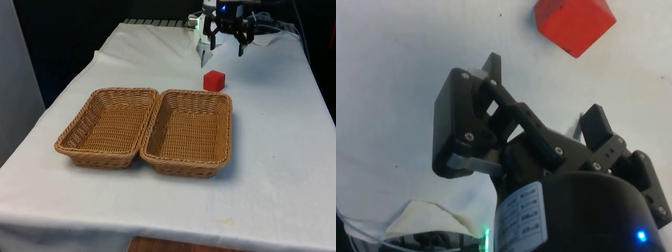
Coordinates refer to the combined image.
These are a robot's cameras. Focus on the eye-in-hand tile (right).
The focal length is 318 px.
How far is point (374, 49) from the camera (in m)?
0.353
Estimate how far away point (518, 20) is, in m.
0.328
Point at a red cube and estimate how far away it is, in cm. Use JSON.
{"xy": [575, 23], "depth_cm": 27.6}
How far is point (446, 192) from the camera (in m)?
0.535
